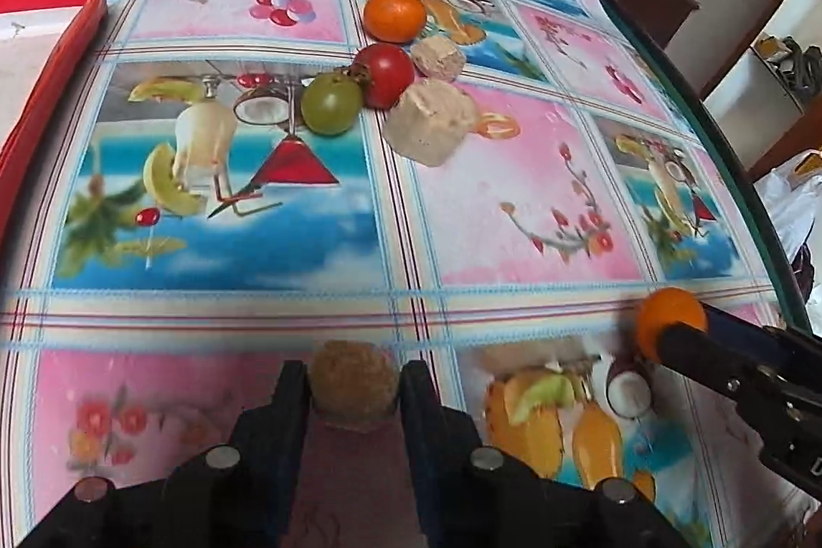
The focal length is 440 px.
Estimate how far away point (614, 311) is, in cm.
17.7
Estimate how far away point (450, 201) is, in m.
0.184
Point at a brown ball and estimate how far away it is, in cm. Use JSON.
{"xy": [352, 381], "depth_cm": 11.0}
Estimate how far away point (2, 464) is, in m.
0.094
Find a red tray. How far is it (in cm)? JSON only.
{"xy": [22, 140], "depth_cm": 12.4}
